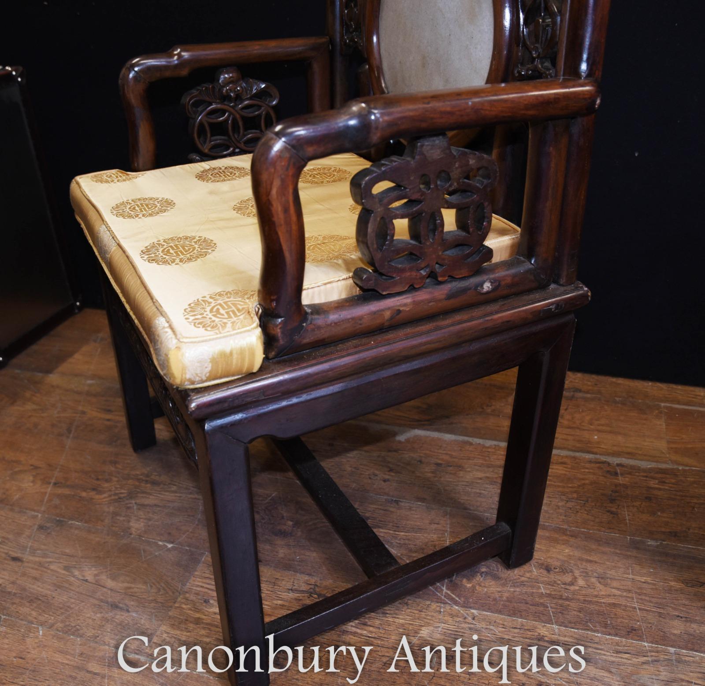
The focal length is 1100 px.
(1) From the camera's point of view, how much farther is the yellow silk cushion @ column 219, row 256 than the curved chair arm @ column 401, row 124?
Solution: about 0.19 meters
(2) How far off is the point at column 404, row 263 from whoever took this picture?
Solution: about 1.29 meters
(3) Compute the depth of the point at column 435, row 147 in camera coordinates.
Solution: about 1.23 meters
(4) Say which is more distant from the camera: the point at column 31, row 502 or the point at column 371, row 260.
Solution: the point at column 31, row 502
